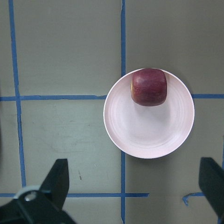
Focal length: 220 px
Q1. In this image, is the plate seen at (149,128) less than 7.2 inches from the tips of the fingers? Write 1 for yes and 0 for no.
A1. 0

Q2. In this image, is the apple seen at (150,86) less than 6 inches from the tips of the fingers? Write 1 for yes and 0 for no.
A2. 0

